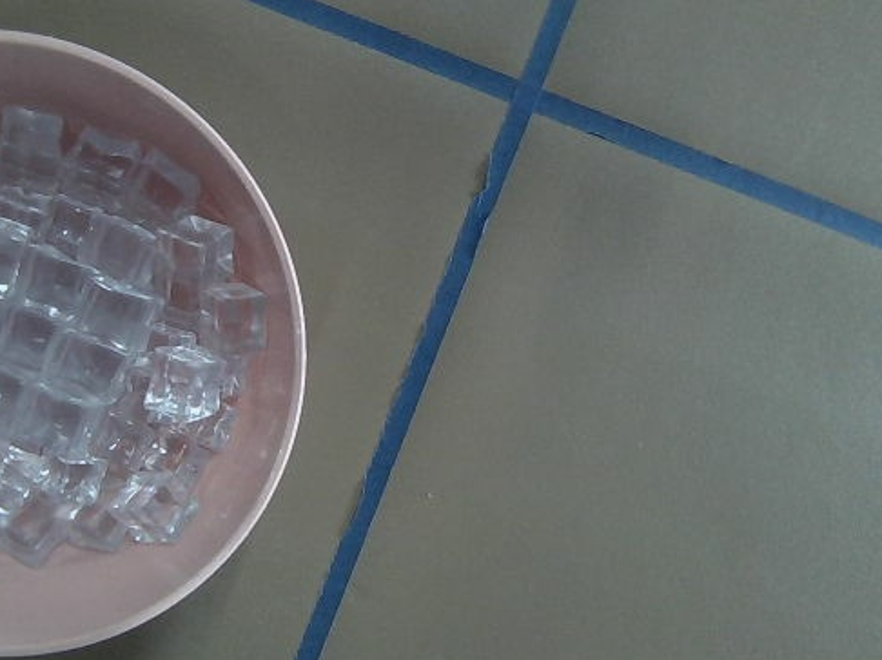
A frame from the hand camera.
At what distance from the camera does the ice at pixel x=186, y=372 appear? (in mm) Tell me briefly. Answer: About 319 mm.
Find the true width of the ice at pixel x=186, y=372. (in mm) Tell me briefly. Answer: 26 mm
